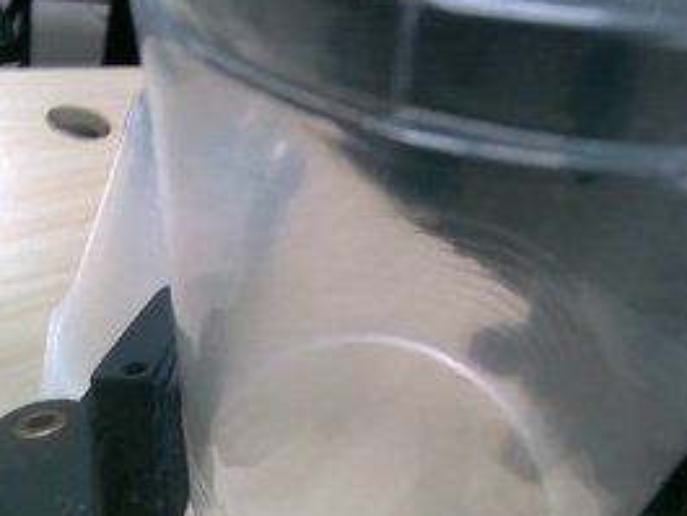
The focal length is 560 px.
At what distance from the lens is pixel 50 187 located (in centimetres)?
38.0

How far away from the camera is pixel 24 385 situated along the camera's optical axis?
0.877 feet

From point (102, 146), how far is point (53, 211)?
9.7cm

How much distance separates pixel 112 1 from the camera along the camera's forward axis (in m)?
1.36

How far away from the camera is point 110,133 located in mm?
461

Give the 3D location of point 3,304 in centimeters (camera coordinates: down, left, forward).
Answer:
(2.5, 18.4, 29.6)

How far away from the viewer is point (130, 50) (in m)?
1.43

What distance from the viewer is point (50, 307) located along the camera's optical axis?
308mm

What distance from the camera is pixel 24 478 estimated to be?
6.0cm

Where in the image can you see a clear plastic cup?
(496, 343)

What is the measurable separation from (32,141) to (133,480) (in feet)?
1.34

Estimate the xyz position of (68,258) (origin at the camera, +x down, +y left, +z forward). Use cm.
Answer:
(0.0, 17.0, 34.1)

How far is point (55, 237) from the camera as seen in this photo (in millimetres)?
348
